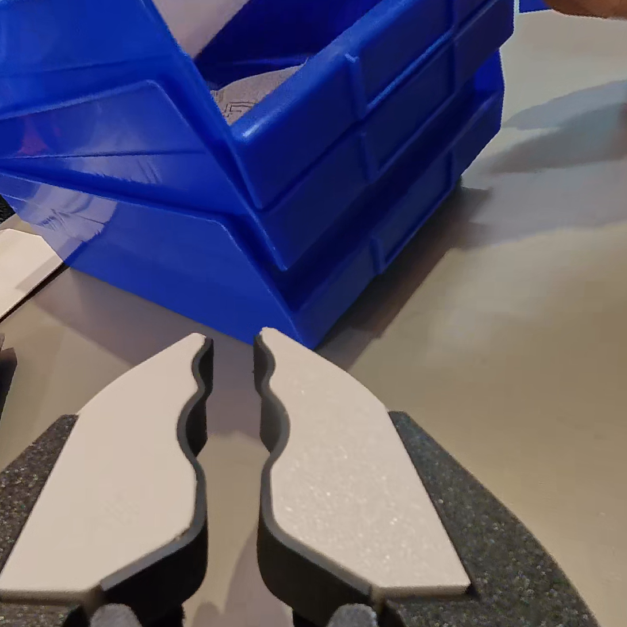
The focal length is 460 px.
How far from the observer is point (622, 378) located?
21.2 cm

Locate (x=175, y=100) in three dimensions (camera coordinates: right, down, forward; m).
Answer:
(-0.046, -0.066, 0.150)

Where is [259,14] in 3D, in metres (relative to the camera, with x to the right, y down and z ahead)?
(-0.044, -0.206, 0.354)

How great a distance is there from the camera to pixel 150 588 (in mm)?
60

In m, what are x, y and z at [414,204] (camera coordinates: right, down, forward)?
(0.047, -0.052, 0.259)

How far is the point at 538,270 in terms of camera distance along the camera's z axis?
0.267 metres

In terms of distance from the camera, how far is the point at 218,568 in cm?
17.8

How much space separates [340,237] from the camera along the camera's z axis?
8.87 inches

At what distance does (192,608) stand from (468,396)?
149 millimetres

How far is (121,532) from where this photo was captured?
0.063m

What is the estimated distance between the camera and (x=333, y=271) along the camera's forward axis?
0.218 meters

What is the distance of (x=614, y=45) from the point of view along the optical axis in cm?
42.4

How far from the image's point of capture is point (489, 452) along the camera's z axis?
19.7 centimetres
